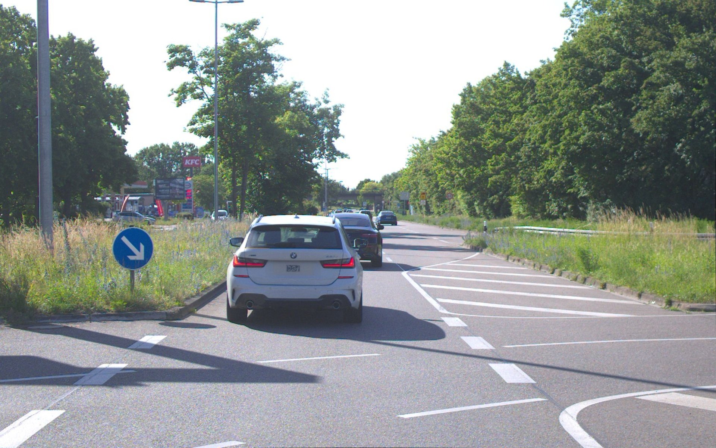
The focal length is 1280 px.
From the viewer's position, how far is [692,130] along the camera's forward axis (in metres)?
60.7

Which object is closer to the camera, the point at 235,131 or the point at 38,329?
the point at 38,329

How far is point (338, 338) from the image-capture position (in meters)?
15.3

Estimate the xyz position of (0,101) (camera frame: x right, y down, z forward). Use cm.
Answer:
(-2026, -668, 7302)

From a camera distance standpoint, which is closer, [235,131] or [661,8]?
[235,131]

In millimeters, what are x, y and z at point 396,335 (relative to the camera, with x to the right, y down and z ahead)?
(501, 1409, 15606)

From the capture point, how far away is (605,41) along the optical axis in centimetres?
7313

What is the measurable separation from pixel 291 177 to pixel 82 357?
62.2 m

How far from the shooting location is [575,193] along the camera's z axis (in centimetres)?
7963

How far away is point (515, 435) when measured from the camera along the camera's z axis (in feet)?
28.1

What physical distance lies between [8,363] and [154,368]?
1.51m

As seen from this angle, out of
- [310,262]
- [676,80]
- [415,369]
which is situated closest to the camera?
[415,369]

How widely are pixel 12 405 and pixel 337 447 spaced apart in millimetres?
2966

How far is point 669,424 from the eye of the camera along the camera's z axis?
9.15 metres

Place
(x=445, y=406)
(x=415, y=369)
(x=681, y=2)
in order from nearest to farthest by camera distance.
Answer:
(x=445, y=406) < (x=415, y=369) < (x=681, y=2)

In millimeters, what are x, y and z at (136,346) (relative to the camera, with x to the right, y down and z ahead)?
(-2394, 1373, 13957)

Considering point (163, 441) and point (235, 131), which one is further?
point (235, 131)

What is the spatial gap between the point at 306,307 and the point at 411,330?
145cm

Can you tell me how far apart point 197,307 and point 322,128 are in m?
60.2

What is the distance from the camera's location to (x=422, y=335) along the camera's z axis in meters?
15.6

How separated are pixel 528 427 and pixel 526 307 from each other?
11.5m

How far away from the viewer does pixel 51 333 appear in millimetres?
15399

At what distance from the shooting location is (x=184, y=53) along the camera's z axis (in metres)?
63.0
